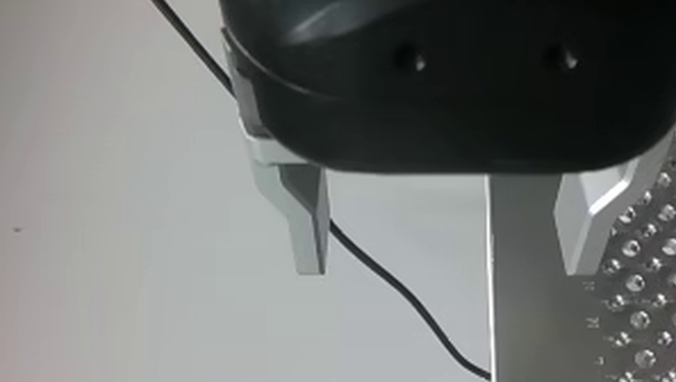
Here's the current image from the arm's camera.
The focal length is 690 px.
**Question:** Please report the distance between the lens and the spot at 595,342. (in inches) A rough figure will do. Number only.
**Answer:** 13

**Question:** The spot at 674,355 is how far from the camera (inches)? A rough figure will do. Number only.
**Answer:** 13

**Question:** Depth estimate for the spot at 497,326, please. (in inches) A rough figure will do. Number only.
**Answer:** 14

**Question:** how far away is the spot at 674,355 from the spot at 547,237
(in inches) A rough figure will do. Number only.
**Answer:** 3

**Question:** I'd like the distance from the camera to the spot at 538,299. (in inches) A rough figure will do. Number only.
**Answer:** 14

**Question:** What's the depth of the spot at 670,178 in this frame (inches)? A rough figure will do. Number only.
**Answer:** 15

